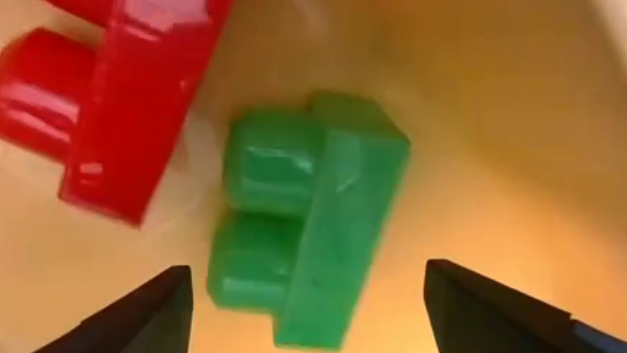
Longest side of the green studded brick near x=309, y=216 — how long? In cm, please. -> 7 centimetres.
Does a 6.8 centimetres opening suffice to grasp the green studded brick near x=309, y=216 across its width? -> Yes.
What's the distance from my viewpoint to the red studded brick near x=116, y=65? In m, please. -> 0.09 metres.
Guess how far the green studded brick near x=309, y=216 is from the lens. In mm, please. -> 111 millimetres.
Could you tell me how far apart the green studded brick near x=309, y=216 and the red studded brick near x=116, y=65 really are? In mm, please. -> 54 millimetres.
